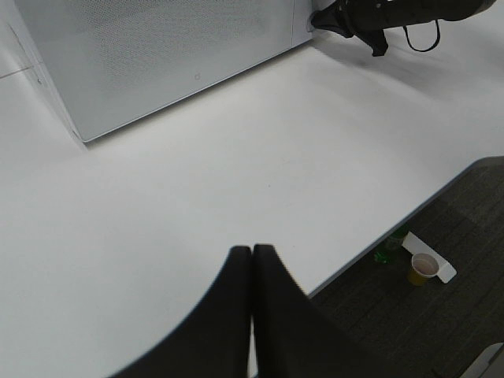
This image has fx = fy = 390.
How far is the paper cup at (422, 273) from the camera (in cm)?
113.5
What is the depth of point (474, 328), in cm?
107.7
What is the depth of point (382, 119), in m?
0.54
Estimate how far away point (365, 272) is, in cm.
119.3
